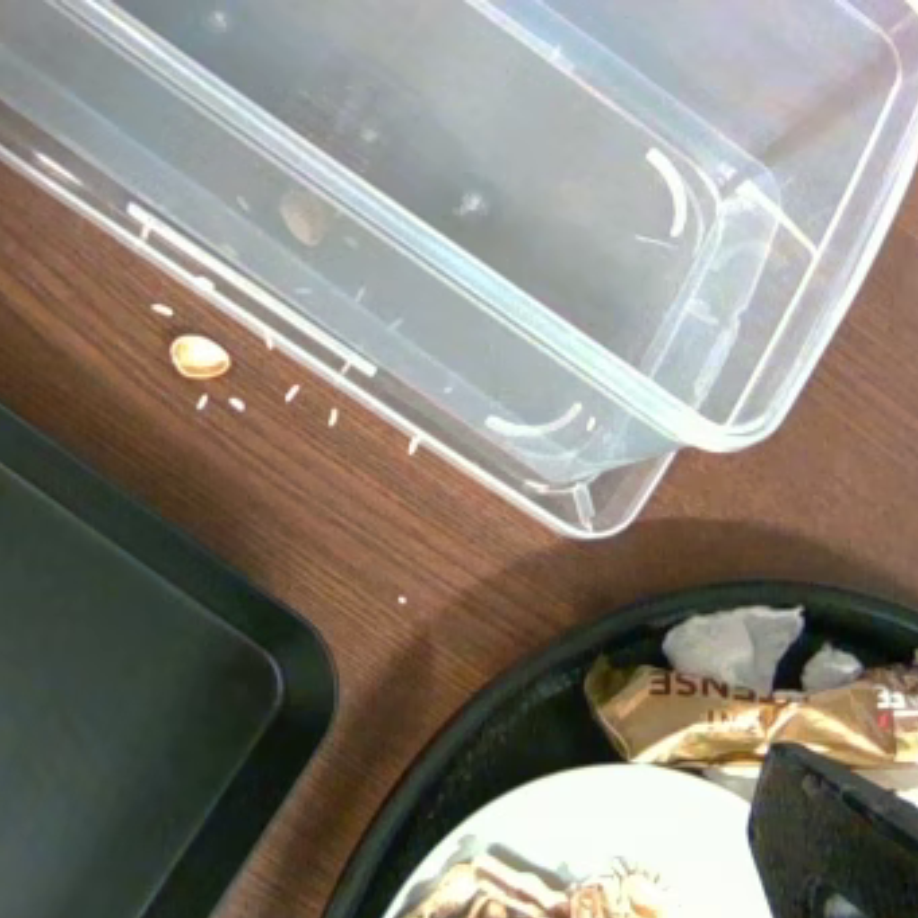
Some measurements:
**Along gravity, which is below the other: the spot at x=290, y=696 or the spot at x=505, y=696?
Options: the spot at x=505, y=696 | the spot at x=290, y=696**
the spot at x=290, y=696

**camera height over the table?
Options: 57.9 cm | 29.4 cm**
29.4 cm

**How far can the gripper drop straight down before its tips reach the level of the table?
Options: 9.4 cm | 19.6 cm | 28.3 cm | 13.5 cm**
19.6 cm

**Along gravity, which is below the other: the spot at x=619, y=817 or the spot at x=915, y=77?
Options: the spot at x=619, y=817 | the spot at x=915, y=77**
the spot at x=619, y=817

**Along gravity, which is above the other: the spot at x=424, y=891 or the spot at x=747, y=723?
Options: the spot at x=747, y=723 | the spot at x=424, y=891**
the spot at x=747, y=723

